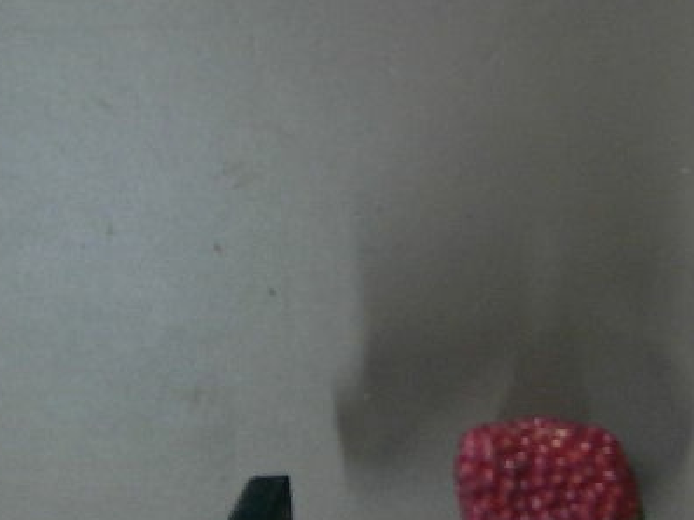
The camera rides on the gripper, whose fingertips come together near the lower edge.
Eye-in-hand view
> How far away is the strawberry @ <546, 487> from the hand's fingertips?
Around 0.026 m, I'd say.
